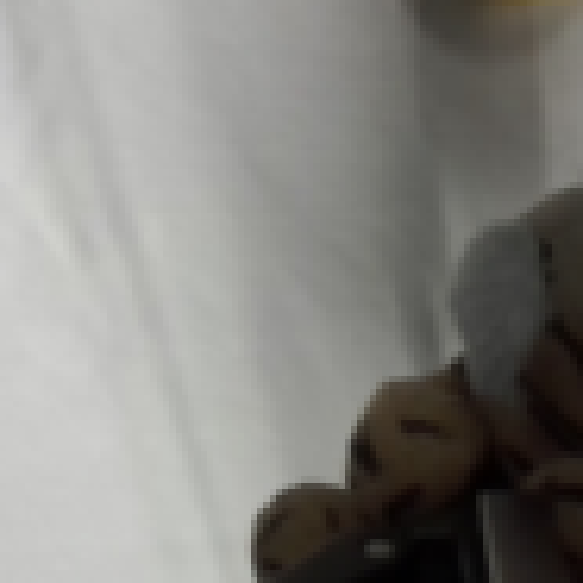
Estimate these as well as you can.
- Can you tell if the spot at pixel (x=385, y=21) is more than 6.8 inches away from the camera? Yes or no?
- Yes
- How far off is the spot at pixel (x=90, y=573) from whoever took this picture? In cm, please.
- 36.2 centimeters
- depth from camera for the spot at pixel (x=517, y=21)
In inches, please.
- 11.5 inches
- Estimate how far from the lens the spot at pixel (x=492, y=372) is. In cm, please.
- 12.7 centimeters
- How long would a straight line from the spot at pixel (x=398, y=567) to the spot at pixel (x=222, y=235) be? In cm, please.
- 23.2 centimeters
